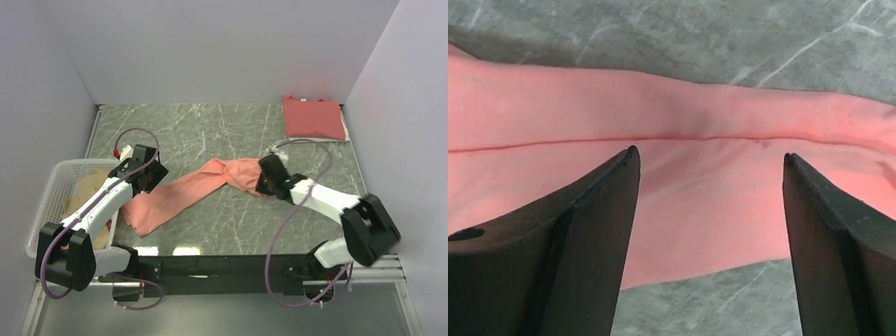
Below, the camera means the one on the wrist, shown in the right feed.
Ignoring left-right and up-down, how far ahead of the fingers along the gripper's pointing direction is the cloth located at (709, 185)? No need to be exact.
roughly 0.04 m
